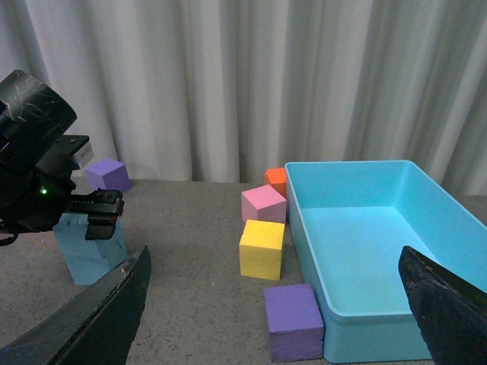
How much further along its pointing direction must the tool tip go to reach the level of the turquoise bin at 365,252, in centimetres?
29.9 centimetres
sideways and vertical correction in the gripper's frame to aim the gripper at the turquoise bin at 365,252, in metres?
Right 0.190 metres / down 0.272 metres
